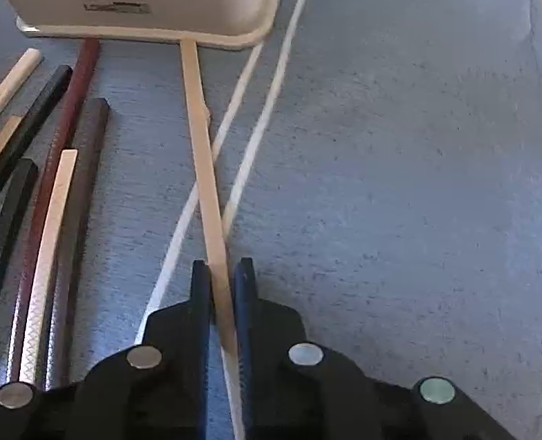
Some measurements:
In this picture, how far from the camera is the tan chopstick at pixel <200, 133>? 15.6 cm, roughly.
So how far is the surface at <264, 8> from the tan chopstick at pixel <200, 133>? About 7.0 cm, straight-line.
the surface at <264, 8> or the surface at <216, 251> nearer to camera The surface at <216, 251> is closer.
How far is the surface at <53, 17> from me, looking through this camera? About 17.1 cm.
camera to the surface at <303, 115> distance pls About 16.4 cm from the camera.
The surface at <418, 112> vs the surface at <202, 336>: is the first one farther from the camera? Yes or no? Yes.
